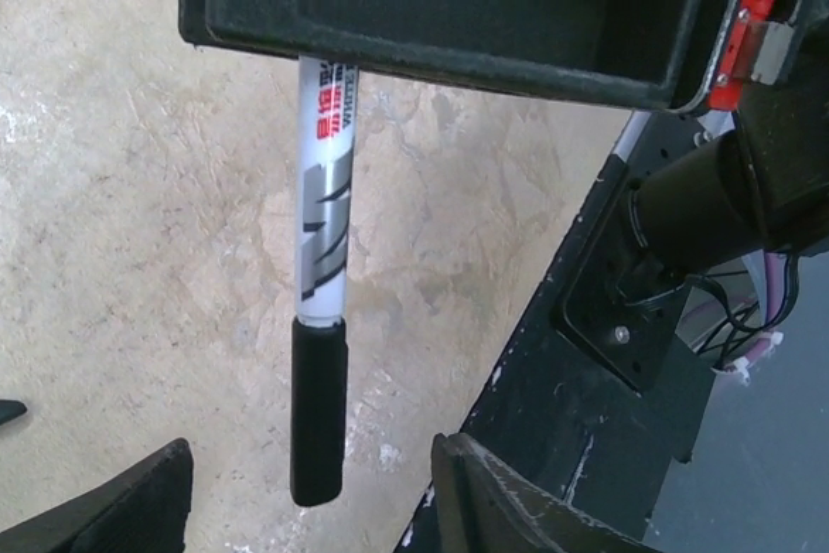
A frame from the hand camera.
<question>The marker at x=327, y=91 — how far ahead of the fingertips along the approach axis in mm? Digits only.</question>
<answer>17</answer>
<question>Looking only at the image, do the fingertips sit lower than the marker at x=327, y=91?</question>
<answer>yes</answer>
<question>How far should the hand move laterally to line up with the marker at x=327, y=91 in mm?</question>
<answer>3 to the right</answer>
